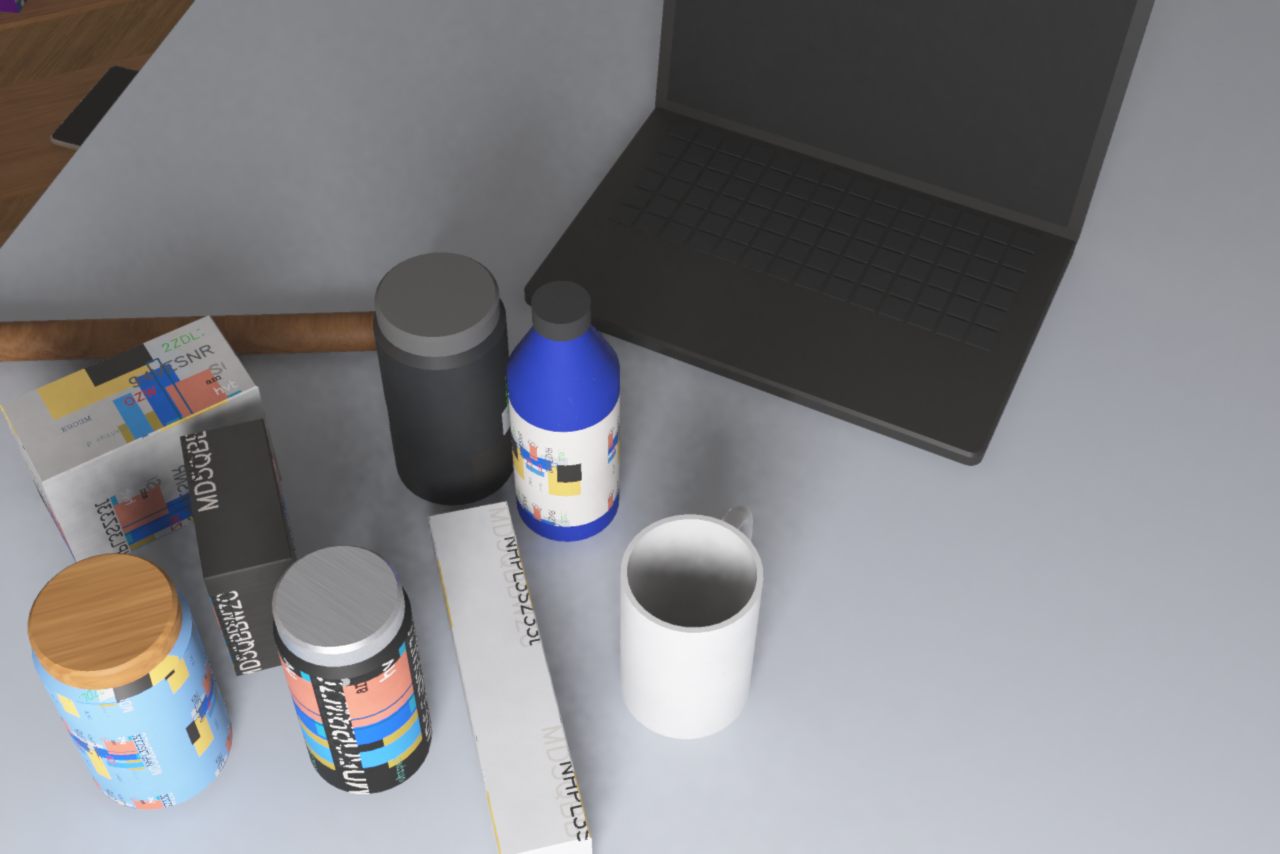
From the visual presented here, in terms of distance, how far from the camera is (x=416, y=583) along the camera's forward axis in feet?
3.017

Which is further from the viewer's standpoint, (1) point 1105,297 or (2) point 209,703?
(1) point 1105,297

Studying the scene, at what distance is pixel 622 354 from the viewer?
1.030 meters

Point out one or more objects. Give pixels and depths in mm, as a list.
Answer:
- mug (692, 593): 874 mm
- box (130, 436): 874 mm

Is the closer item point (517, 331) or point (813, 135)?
point (517, 331)

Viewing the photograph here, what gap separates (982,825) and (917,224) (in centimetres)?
42.2

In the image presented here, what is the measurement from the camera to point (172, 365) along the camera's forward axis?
90.6 cm

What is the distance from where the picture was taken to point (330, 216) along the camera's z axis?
3.623 feet

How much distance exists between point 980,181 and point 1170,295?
0.143 m

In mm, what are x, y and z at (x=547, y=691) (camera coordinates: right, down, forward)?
(-47, 134, 835)

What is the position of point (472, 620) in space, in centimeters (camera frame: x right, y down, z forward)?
(-8.8, 10.1, 86.1)

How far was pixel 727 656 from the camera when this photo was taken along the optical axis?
2.645ft

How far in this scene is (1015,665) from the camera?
0.891m

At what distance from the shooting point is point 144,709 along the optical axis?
756 millimetres

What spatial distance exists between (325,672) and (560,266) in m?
0.393

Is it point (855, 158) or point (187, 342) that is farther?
point (855, 158)

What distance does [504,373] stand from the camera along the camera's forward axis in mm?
893

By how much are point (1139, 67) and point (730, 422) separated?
0.464 metres
